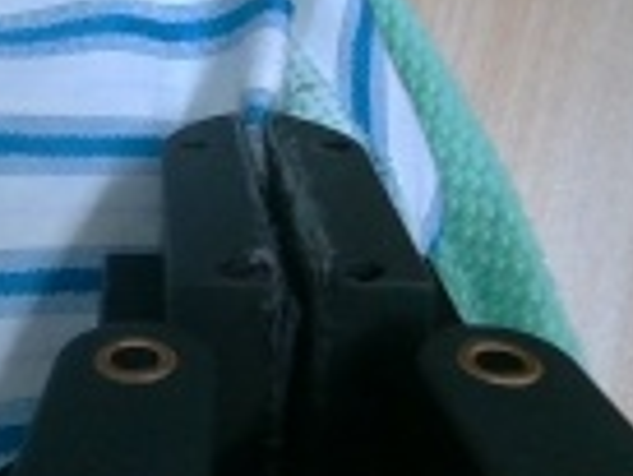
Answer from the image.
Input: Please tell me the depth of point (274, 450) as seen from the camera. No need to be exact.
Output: Approximately 80 millimeters
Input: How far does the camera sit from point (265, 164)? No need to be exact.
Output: Approximately 94 millimeters
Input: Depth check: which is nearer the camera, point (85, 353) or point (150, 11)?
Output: Point (85, 353)
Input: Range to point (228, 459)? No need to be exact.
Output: Approximately 78 millimeters
